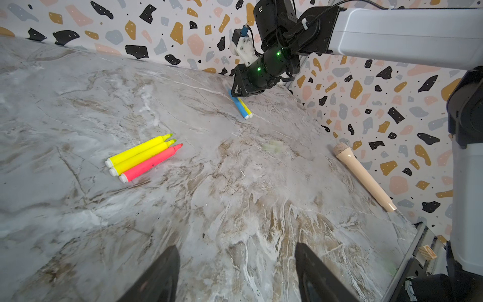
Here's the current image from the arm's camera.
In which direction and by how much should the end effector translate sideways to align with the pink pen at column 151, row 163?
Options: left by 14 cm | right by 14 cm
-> left by 14 cm
